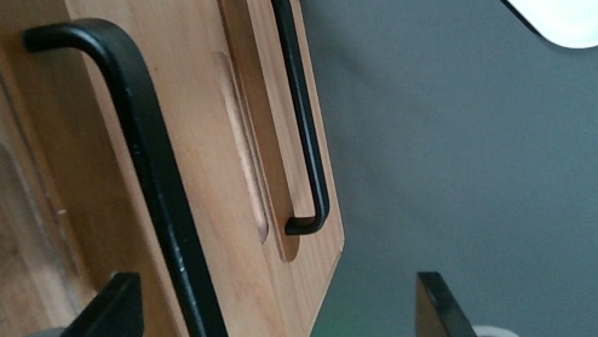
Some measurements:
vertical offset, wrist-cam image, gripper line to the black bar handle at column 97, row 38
up by 3.1 in
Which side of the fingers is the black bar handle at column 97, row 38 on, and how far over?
left by 1.9 in
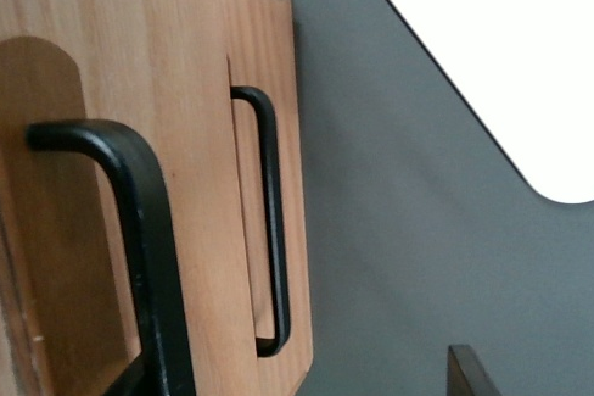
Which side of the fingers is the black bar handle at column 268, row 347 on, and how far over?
left by 1.3 in
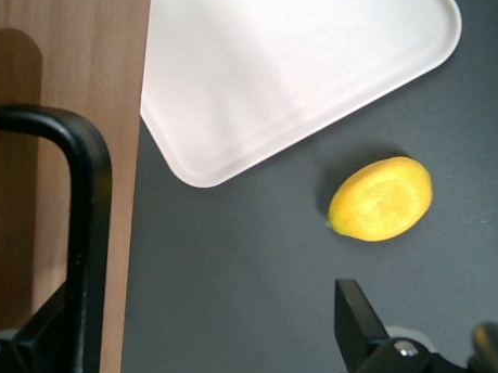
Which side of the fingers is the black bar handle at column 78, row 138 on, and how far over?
left by 1.4 in
